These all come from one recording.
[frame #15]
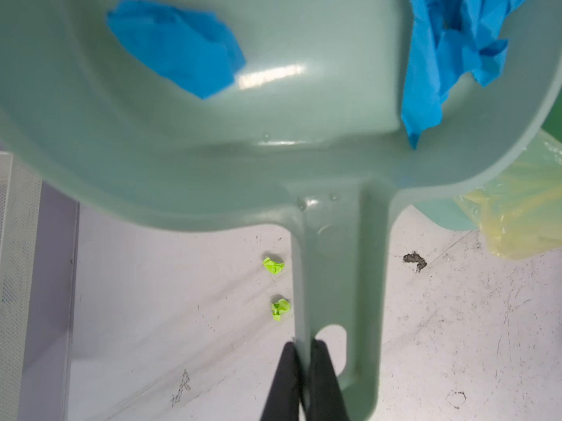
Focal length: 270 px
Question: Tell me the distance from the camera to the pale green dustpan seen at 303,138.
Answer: 3.4 inches.

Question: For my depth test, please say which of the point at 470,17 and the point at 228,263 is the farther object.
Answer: The point at 228,263.

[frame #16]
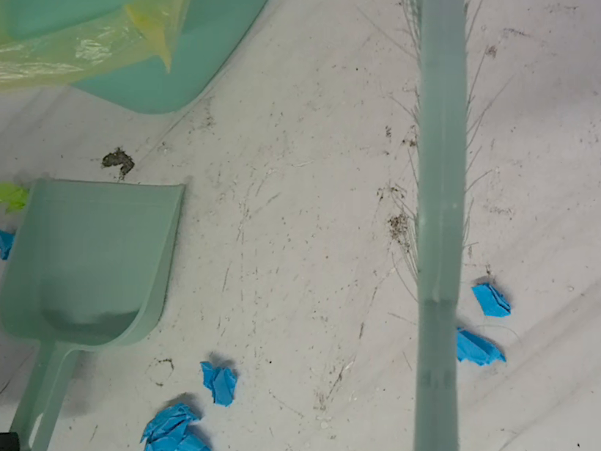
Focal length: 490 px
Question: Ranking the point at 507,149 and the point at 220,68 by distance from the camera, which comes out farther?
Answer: The point at 220,68.

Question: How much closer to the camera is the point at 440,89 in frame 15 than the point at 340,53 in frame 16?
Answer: 12.1 inches.

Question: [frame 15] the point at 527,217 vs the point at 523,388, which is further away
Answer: The point at 523,388.

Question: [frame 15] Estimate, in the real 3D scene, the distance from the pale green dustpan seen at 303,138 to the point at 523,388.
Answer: 17.4 inches.

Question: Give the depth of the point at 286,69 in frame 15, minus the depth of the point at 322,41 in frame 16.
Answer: -12.9 inches.

